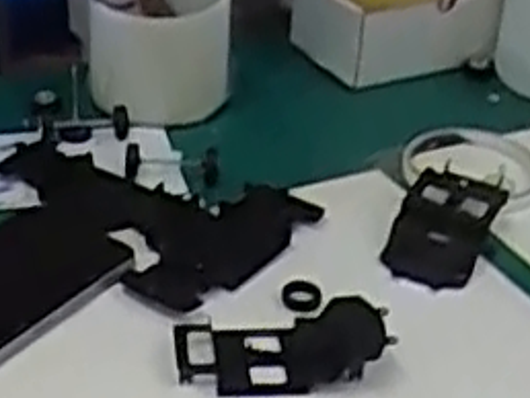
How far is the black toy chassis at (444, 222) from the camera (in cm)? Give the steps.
Opposite edges: (465, 175), (419, 284)
Actual size ≈ 6.3 cm
Apparent size = √((465 - 419)² + (284 - 175)²) = 118 px
Focal length ≈ 1200 px
Distance from the camera = focal length × actual size / apparent size = 1200 × 6.3 / 118 = 64.1 cm
